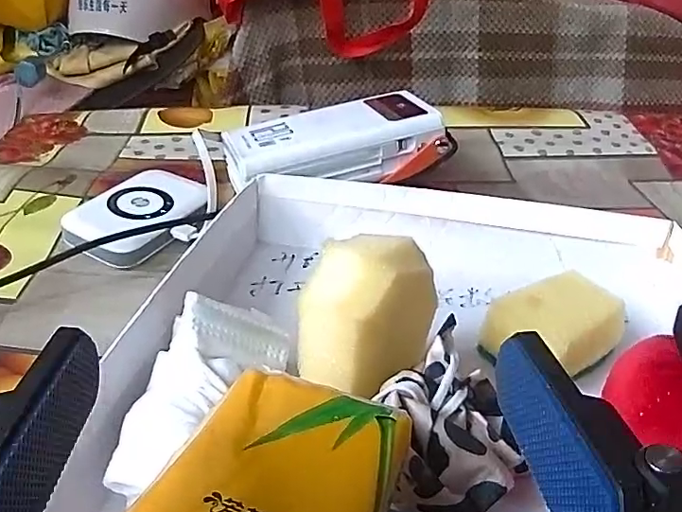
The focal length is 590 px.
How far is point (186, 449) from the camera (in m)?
0.13
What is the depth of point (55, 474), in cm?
8.6
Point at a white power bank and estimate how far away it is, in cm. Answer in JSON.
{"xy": [342, 136], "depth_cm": 37.7}
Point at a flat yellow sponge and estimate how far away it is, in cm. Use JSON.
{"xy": [555, 316], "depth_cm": 22.1}
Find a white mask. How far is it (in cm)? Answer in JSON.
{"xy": [229, 330], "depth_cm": 20.3}
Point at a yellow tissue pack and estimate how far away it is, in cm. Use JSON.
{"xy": [267, 510], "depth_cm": 11.2}
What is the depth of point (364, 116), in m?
0.40
